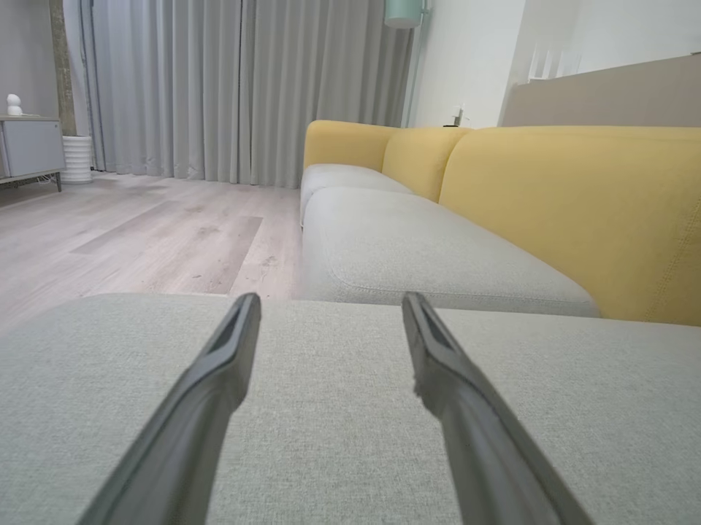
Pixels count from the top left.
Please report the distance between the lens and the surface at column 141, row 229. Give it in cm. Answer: 180.3 cm
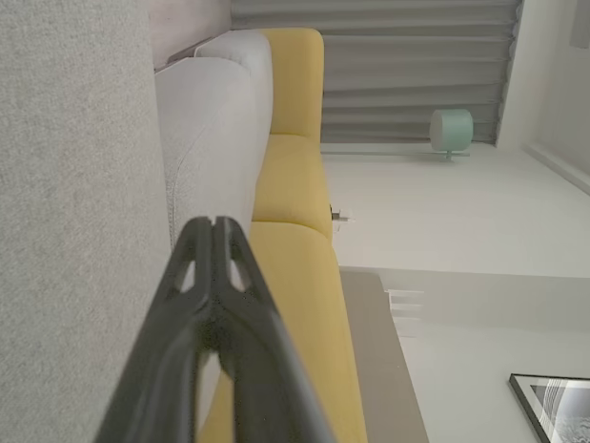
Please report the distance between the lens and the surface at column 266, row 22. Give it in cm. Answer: 340.1 cm
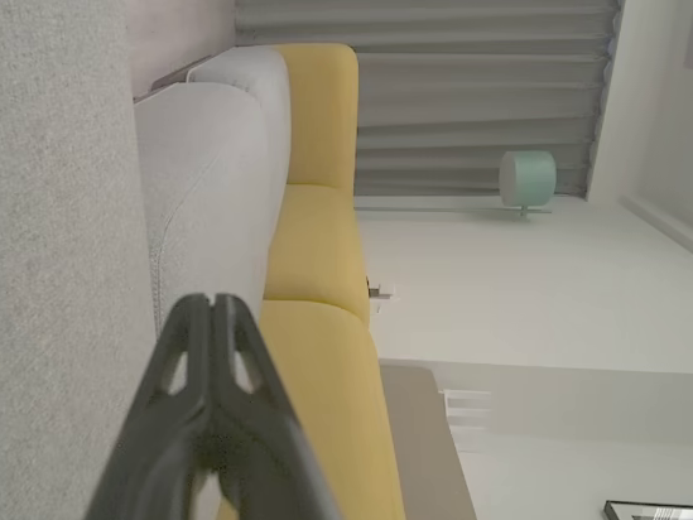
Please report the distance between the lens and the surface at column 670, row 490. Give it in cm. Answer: 204.4 cm
